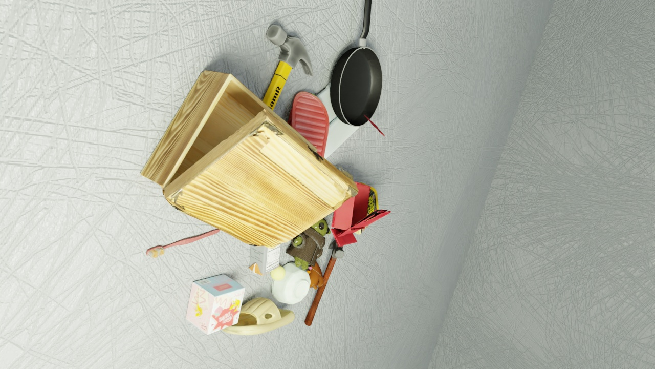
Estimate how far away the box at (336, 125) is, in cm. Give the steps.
Edges: (317, 94), (347, 139)
True size ≈ 14.3 cm
Size in pixels = √((347 − 317)² + (139 − 94)²) = 54 px
Focal length ≈ 470 px
Depth = focal length × true size ÷ size in pixels = 470 × 14.3 ÷ 54 = 124.5 cm
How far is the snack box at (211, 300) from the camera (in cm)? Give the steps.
Edges: (215, 275), (215, 332)
True size ≈ 12.7 cm
Size in pixels = 332 − 275 = 57 px
Depth = focal length × true size ÷ size in pixels = 470 × 12.7 ÷ 57 = 104.7 cm
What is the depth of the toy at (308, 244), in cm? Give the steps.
Edges: (286, 253), (327, 224)
True size ≈ 13.8 cm
Size in pixels = √((327 − 286)² + (253 − 224)²) = 50 px
Depth = focal length × true size ÷ size in pixels = 470 × 13.8 ÷ 50 = 129.7 cm
